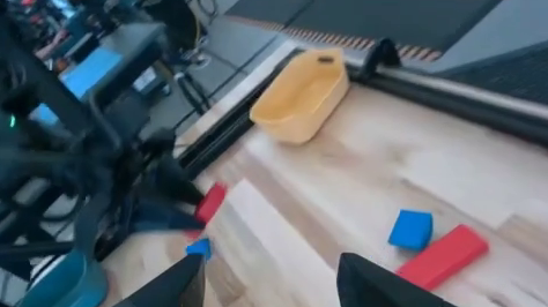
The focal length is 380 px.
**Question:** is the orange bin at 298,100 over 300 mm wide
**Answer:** no

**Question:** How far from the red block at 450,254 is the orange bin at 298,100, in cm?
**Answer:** 38.7 cm

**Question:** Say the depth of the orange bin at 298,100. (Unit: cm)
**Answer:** 63.5 cm

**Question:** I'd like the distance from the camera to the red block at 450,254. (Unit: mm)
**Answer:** 331 mm

